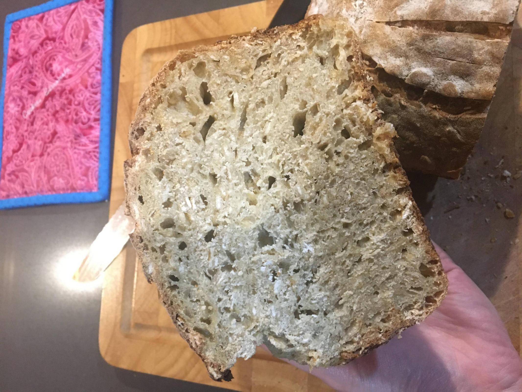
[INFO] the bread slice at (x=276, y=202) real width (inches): 4
